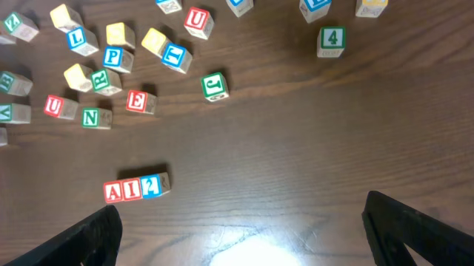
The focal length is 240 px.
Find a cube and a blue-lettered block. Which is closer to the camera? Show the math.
Cube: at (67, 18), depth ≈ 38.0 cm
Blue-lettered block: at (176, 59), depth ≈ 34.2 cm
Depths: 34.2 < 38.0
Answer: blue-lettered block
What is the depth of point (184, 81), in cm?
37.1
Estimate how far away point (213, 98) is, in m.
0.34
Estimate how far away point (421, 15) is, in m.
0.32
